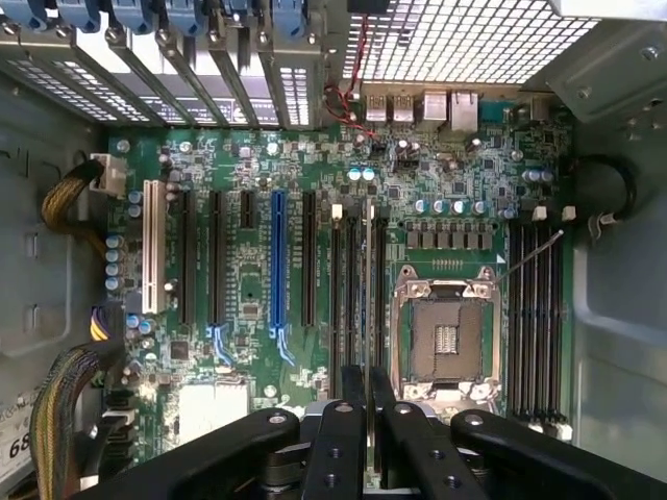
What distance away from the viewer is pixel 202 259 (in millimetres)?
276

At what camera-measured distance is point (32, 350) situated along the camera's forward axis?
0.21 meters

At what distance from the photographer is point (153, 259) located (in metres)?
0.26

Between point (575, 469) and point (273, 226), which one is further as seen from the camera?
point (273, 226)

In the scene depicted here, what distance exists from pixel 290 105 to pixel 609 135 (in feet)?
0.65

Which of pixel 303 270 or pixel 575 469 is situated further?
pixel 303 270

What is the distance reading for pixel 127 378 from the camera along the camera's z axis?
0.871 ft

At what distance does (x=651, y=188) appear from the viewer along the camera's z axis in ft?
0.73

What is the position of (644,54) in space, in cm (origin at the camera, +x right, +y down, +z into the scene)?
(13.2, -8.5, 17.2)

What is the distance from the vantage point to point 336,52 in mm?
202

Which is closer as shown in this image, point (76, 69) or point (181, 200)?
point (76, 69)

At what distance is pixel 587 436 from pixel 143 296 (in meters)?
0.31

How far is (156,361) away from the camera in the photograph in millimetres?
275

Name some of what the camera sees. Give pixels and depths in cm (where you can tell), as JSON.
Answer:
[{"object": "ram", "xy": [368, 302]}, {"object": "socket", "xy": [447, 339], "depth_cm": 28.3}, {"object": "motherboard", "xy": [250, 313], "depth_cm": 27.8}]

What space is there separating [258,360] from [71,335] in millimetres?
116

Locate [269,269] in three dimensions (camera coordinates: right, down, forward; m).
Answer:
(-0.043, 0.010, 0.278)

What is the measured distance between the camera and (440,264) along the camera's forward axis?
0.28 meters

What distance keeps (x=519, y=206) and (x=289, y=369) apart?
19.4 centimetres
